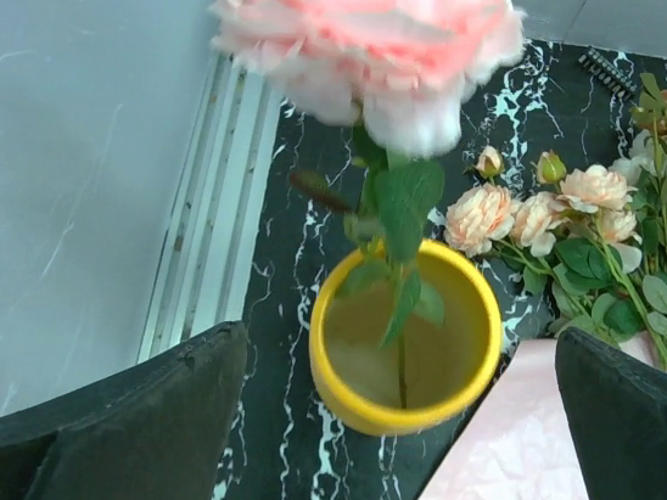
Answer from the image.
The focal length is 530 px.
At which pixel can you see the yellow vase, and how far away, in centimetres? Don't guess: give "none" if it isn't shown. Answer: column 387, row 420, 23 centimeters
